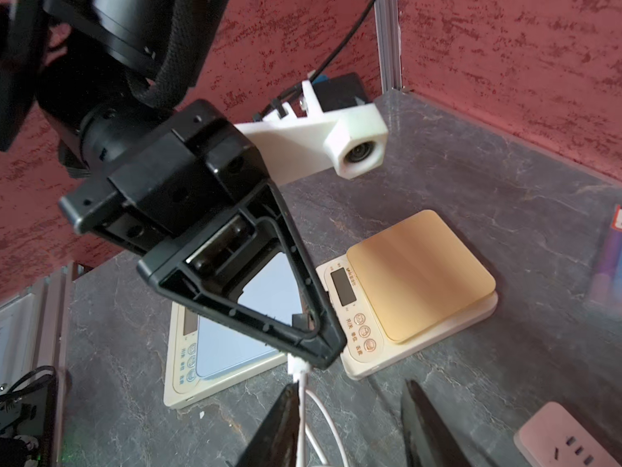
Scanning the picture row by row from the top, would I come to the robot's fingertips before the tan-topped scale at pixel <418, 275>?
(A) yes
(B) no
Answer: (B) no
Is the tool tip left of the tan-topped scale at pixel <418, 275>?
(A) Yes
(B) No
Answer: (A) Yes
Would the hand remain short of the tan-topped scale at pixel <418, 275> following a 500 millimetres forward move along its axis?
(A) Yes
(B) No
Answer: (B) No
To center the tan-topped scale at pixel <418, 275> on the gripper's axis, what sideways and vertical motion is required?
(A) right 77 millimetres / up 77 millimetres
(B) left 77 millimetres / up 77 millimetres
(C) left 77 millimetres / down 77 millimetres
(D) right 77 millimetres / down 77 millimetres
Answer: (D) right 77 millimetres / down 77 millimetres
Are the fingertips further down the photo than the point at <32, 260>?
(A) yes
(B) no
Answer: (A) yes
